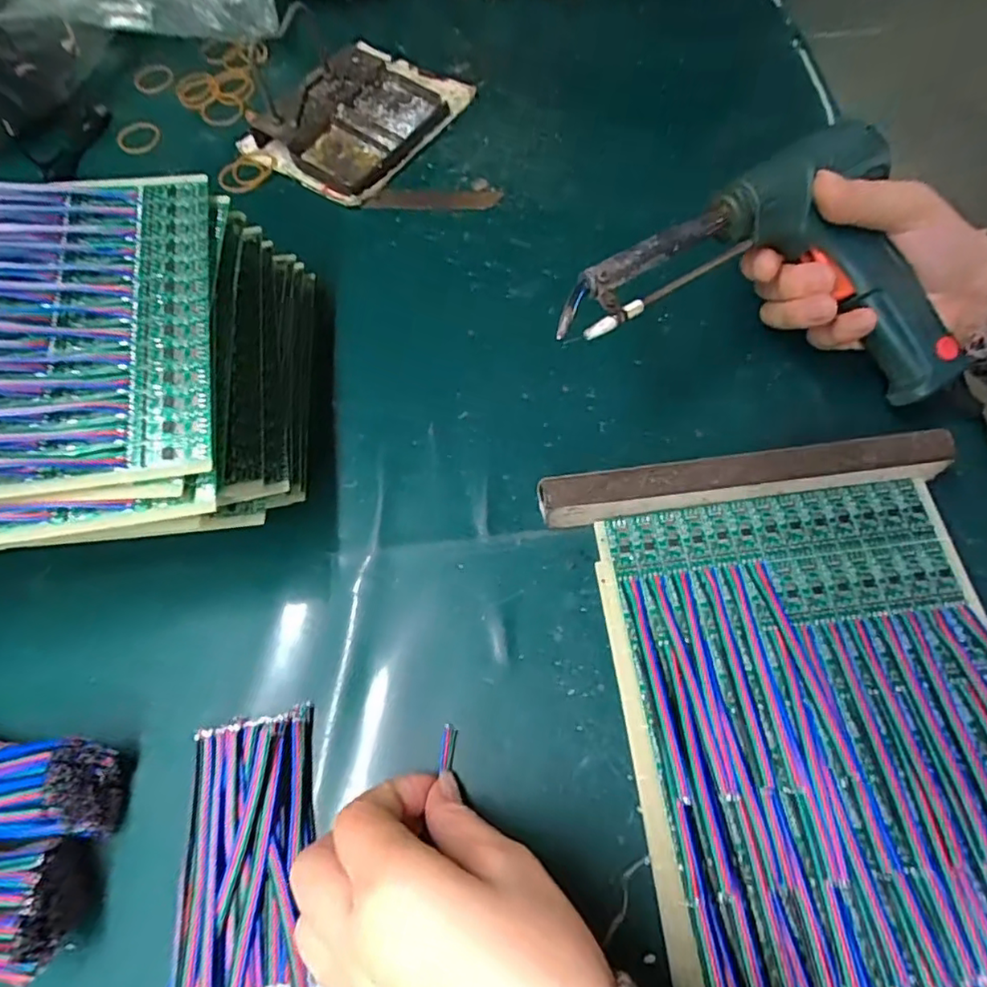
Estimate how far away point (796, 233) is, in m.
0.245
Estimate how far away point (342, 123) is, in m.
0.425
